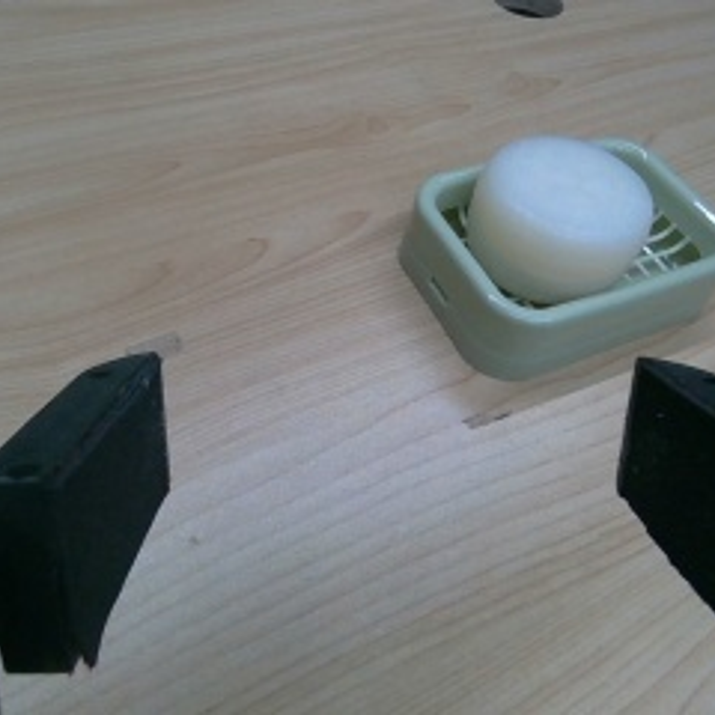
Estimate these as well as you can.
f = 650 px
1. Which side of the white ball would you tap to send it away from the middle of the picture, right or left?
Left
2. Would a gripper starting at the left edge of the image have less or more risk of hitting the soap dish near 516,338 than one at the right edge?
Less
